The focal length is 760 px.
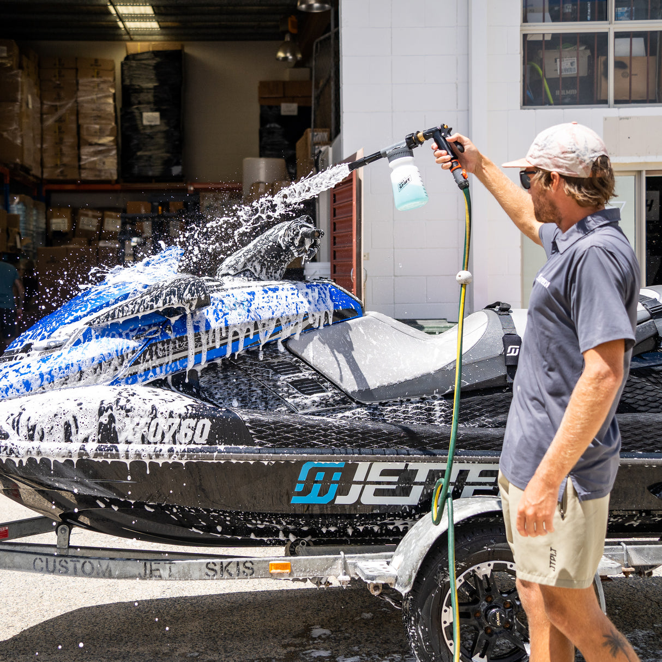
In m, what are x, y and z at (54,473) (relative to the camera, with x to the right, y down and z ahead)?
(-0.92, 0.48, 2.53)

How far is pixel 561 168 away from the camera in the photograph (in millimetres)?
1910

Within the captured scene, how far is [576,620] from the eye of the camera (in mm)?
1959

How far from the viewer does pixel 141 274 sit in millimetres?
3051

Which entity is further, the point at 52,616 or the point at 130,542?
the point at 130,542

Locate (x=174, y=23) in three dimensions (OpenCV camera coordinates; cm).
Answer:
(-243, -478, 1177)

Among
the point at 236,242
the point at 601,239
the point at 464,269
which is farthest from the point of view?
the point at 236,242

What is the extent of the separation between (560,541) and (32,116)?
34.0ft

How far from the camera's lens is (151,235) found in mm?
10477

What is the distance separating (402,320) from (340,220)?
49.9 inches

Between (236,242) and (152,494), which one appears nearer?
(152,494)

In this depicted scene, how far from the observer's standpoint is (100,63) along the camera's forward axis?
36.1 ft

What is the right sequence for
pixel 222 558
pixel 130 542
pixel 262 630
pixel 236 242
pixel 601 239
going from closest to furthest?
1. pixel 601 239
2. pixel 222 558
3. pixel 262 630
4. pixel 130 542
5. pixel 236 242

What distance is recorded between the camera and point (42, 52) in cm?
1267

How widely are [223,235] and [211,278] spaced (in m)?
5.94

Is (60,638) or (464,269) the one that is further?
(60,638)

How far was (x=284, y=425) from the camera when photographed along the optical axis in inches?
102

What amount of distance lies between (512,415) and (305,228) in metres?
1.28

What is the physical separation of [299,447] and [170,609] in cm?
138

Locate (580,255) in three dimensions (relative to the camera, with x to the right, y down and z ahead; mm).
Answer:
(603, -183, 1830)

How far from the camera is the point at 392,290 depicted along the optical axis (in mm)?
7488

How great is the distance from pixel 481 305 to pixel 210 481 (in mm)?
5259

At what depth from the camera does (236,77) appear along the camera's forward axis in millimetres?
12961
